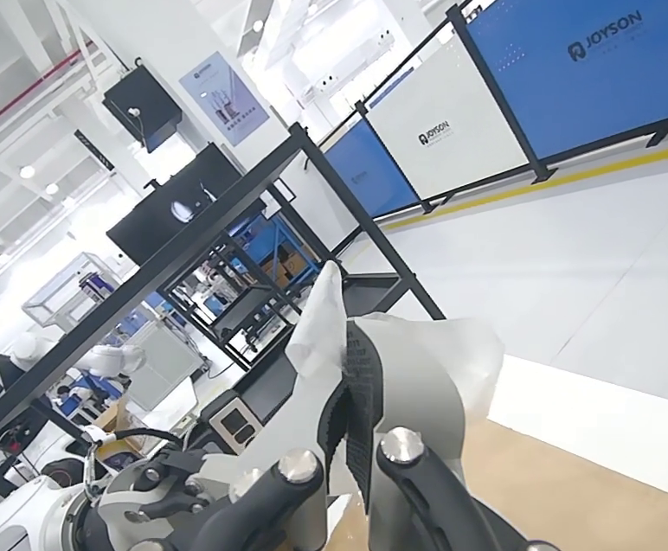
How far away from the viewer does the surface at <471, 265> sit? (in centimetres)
243.8 centimetres.
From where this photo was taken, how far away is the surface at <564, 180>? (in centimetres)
258.2 centimetres.
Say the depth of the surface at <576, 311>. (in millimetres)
1515 millimetres.
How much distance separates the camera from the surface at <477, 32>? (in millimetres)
2505 millimetres.
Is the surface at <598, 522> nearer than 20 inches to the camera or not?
Yes.
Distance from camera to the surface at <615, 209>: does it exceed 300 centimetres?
No.
